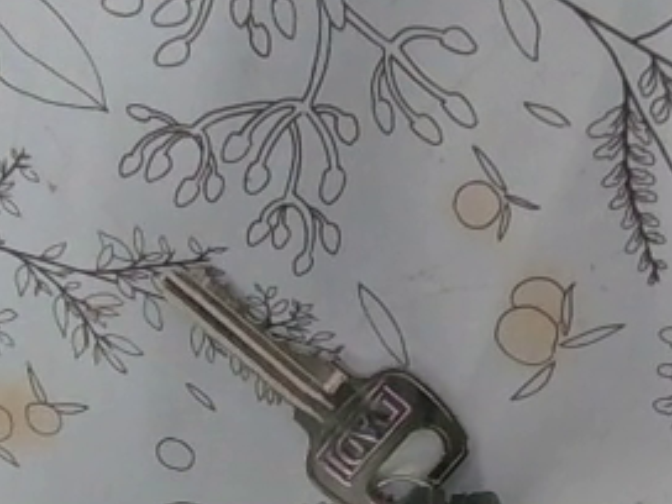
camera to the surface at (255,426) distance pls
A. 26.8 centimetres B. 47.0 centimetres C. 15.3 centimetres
C
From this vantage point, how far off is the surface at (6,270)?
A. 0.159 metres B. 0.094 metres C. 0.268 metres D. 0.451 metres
A
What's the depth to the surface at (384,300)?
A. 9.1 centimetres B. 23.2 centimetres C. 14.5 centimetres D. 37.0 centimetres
C
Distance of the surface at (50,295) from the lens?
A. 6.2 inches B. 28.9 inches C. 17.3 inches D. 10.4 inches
A
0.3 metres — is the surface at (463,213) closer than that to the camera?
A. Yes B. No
A
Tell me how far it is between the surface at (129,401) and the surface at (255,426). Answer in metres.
0.021 metres.
